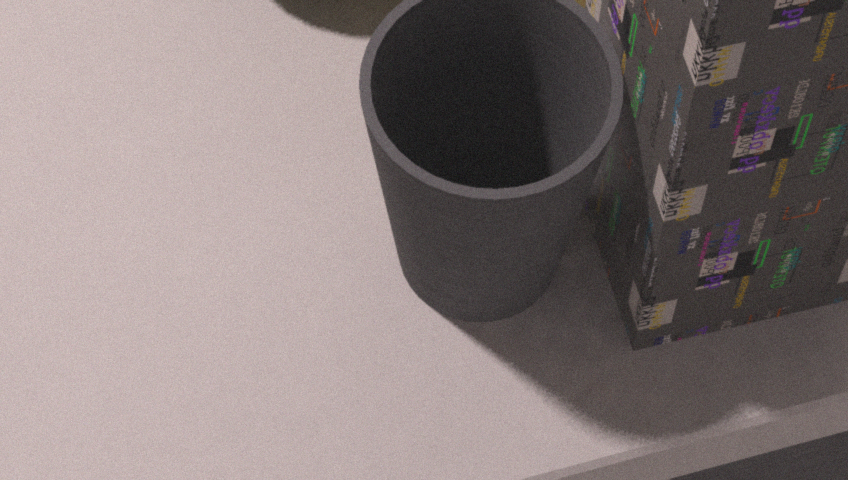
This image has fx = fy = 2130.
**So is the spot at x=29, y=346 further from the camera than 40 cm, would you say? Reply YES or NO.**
YES

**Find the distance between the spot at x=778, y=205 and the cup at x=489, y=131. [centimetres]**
10

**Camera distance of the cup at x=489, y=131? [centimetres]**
62

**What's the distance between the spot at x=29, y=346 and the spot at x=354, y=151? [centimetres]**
11

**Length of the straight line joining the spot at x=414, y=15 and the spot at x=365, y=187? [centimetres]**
9

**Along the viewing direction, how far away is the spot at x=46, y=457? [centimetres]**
60

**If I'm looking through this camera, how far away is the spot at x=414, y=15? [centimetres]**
57

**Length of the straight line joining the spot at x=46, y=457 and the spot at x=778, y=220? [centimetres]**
22

